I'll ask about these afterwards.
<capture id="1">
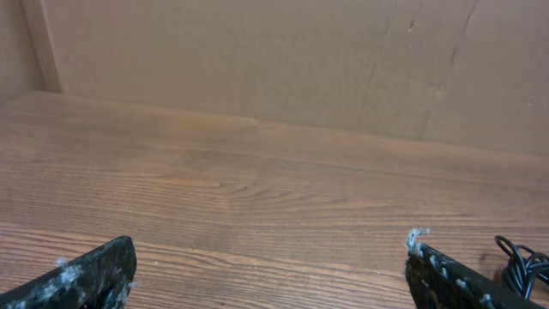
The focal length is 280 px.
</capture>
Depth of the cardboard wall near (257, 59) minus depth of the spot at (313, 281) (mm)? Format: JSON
{"estimate_mm": 284}
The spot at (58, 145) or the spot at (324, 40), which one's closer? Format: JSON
{"estimate": "spot at (58, 145)"}
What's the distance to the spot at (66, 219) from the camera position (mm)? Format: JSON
{"estimate_mm": 315}
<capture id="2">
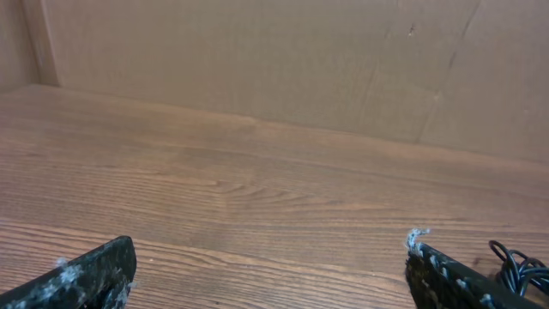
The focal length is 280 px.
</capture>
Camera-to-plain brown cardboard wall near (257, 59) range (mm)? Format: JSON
{"estimate_mm": 567}
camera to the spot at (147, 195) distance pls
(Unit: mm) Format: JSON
{"estimate_mm": 360}
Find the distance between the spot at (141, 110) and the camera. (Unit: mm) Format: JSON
{"estimate_mm": 576}
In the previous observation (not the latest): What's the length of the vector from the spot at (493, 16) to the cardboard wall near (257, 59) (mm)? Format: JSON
{"estimate_mm": 445}
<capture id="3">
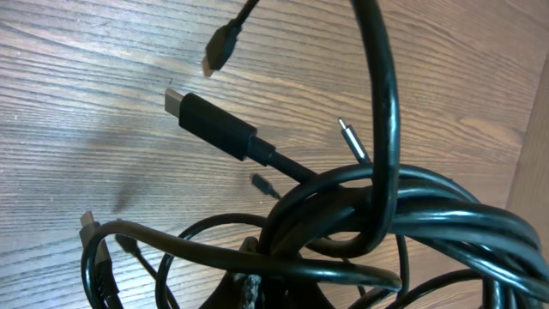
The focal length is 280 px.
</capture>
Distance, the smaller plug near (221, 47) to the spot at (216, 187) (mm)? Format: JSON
{"estimate_mm": 142}
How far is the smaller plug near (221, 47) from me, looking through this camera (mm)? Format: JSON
{"estimate_mm": 271}
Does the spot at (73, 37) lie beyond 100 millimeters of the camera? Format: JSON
{"estimate": true}
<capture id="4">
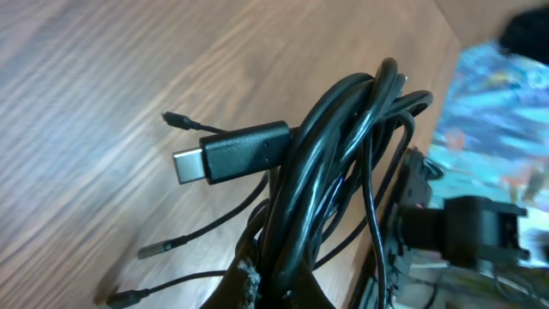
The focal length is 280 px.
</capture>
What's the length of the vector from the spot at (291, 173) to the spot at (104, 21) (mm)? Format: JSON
{"estimate_mm": 302}
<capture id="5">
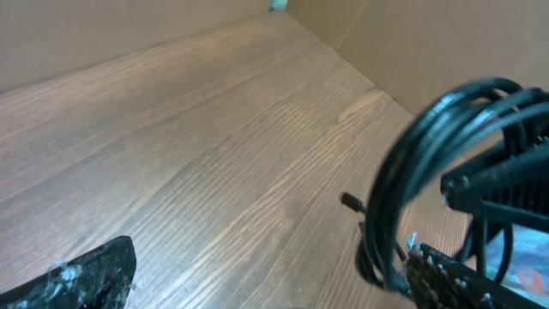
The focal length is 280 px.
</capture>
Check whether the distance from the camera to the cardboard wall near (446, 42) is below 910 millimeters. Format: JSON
{"estimate": true}
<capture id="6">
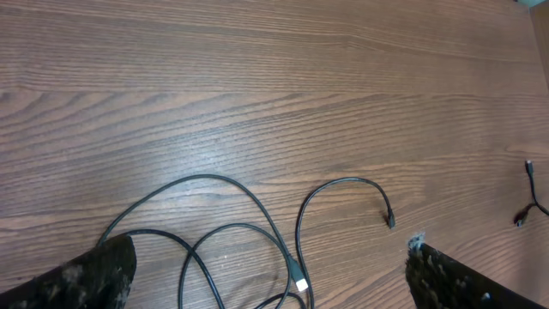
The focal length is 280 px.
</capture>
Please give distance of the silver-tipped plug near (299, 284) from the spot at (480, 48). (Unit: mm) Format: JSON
{"estimate_mm": 655}
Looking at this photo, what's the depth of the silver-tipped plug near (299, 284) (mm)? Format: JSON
{"estimate_mm": 364}
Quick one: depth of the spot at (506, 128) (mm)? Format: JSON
{"estimate_mm": 621}
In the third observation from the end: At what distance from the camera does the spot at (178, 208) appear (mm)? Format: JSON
{"estimate_mm": 293}
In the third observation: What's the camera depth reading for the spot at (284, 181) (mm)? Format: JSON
{"estimate_mm": 335}
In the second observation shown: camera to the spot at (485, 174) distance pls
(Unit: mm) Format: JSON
{"estimate_mm": 544}
